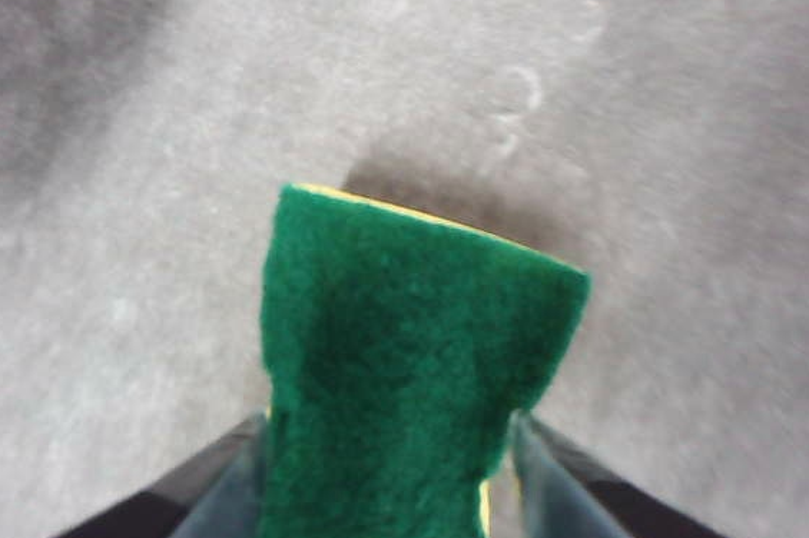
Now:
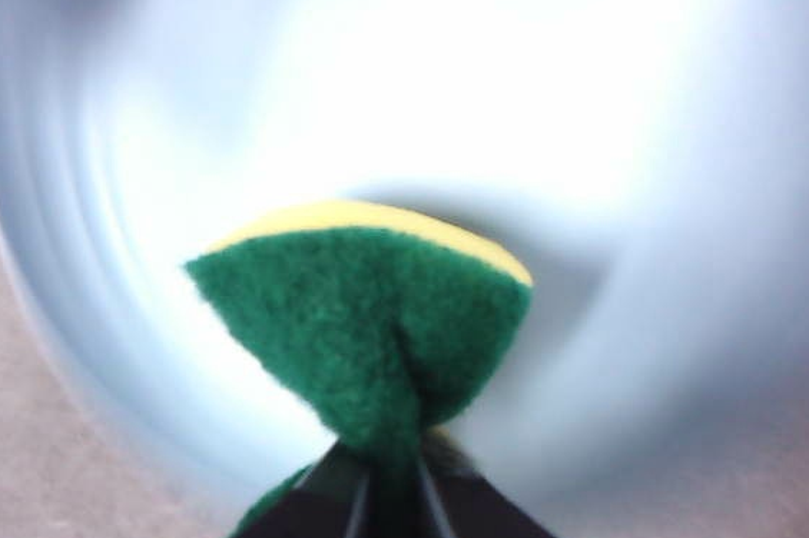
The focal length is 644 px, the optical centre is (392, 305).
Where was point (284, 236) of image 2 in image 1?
moved
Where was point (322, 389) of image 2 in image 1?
moved
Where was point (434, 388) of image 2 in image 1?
moved
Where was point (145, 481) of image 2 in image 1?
out of view
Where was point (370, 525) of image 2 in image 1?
on the gripper
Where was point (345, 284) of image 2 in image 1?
moved
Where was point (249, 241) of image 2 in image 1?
moved
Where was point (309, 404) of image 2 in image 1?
moved
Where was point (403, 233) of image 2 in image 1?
moved
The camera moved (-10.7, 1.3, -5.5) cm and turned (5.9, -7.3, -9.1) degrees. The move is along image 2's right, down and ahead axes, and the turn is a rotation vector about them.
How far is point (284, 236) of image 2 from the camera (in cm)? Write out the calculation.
Same point in image 1: it moved, so can't triangulate
Estimated depth ≈ 11.7 cm
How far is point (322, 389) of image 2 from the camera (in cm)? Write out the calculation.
Same point in image 1: it moved, so can't triangulate
Estimated depth ≈ 11.3 cm
